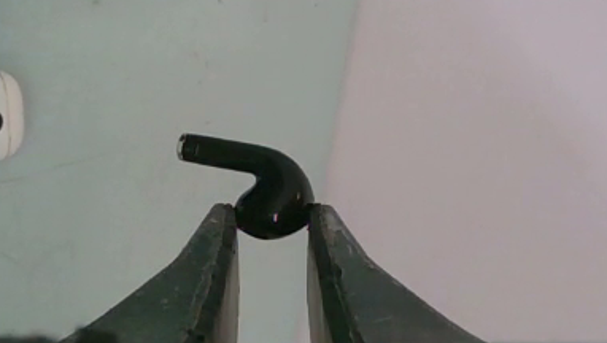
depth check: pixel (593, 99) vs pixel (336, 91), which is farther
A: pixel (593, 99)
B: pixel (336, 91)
B

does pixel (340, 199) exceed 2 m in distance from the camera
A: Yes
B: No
B

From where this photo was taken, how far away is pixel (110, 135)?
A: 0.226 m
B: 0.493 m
B

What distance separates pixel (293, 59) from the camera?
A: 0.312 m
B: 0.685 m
B

